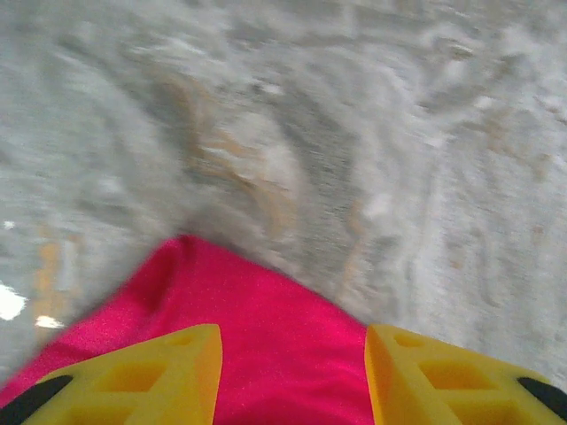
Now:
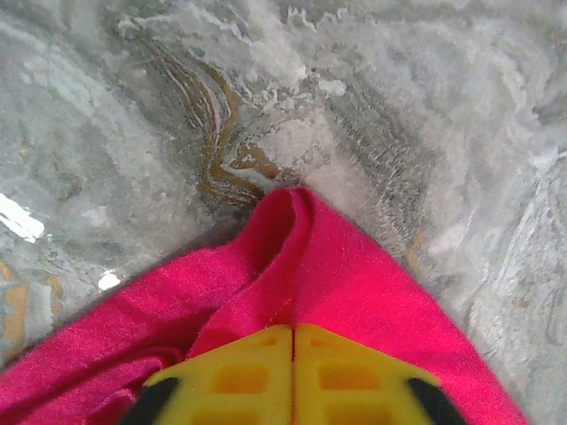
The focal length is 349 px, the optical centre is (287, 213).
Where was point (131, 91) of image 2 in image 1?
[138, 95]
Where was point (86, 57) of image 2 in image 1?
[109, 73]
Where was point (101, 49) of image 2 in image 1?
[117, 67]
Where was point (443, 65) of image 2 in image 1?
[347, 74]
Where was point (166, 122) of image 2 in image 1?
[162, 115]
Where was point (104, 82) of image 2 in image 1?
[120, 89]
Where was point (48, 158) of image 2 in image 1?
[80, 141]
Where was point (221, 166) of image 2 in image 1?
[200, 146]
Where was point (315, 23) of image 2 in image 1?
[256, 49]
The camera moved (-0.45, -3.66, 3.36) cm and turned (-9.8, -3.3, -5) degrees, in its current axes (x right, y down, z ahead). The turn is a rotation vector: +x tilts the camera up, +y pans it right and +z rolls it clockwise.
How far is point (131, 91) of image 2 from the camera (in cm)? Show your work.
Same point in image 1: (138, 95)
Lens distortion: small
Without the rotation = (138, 95) rotated by (9.8, 3.3, 5) degrees = (164, 15)
Shift in y = 15 − 91 = -76 px
Pixels from centre = 15 − 213 = -198 px
Depth = (focal length × move down − pixels from centre × move ahead) ÷ shift = (349 × (-3.66) − (-198) × 3.36) ÷ (-76) = (-1277.34 − (-665.28)) ÷ (-76) = -612.06 ÷ (-76) = 8.1 cm
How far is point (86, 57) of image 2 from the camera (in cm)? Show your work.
Same point in image 1: (109, 73)
Lens distortion: small
Without the rotation = (109, 73) rotated by (9.8, 3.3, 5) degrees = (135, -13)
Shift in y = -13 − 57 = -70 px
Pixels from centre = -13 − 213 = -226 px
Depth = (focal length × move down − pixels from centre × move ahead) ÷ shift = (349 × (-3.66) − (-226) × 3.36) ÷ (-70) = (-1277.34 − (-759.36)) ÷ (-70) = -517.98 ÷ (-70) = 7.4 cm
